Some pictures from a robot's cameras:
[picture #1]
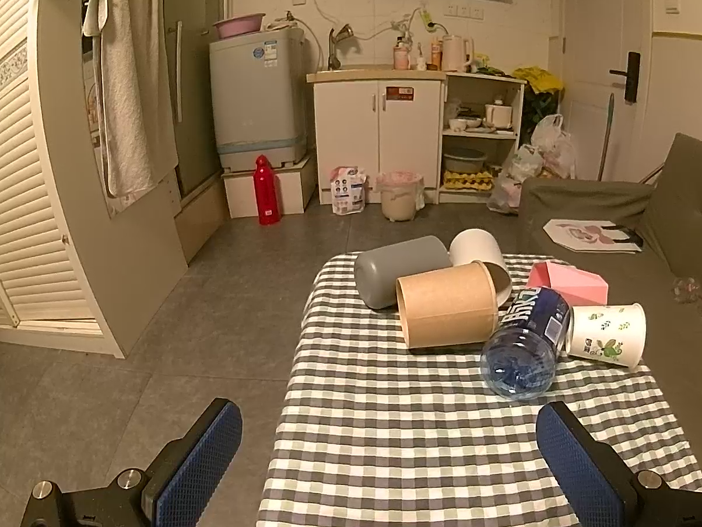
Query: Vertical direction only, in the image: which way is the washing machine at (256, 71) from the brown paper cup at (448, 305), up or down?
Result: up
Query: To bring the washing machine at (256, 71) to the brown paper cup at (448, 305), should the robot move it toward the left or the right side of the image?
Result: right
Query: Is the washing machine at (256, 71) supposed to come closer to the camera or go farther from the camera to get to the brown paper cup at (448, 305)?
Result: closer
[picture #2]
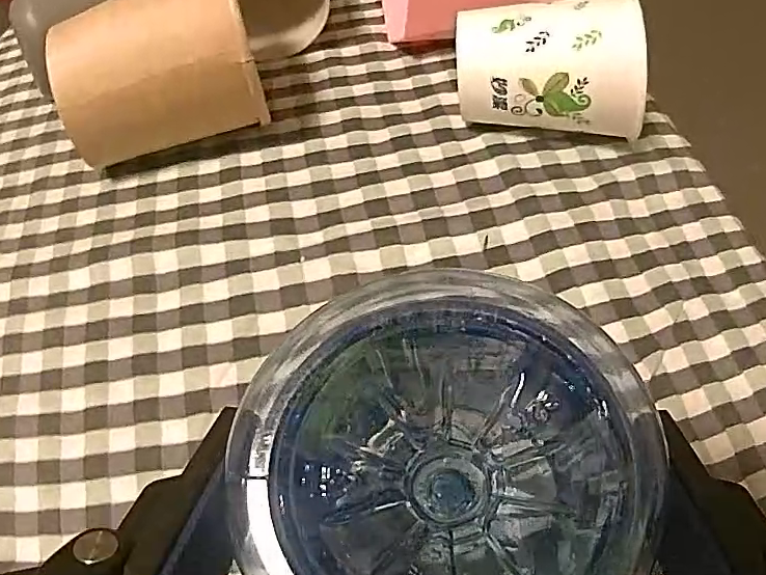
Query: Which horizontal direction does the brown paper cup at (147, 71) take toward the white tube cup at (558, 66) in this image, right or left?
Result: right
